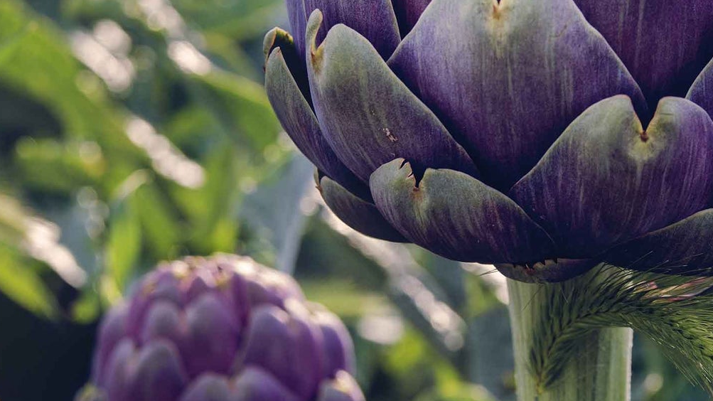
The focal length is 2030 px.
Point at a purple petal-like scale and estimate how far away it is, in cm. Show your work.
Position in the image: (507, 67)
Edges: (409, 34), (640, 106)
Apparent size = √((640 − 409)² + (106 − 34)²) = 242 px
Physical size ≈ 4.0 cm
Depth = focal length × physical size ÷ apparent size = 2030 × 4.0 ÷ 242 = 33.6 cm
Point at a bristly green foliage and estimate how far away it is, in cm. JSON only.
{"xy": [688, 347], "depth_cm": 34.9}
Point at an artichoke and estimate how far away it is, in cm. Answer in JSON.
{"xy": [570, 25], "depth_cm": 32.6}
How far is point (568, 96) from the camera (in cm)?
33.0
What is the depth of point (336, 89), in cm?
34.3
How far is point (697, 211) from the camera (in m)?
0.337
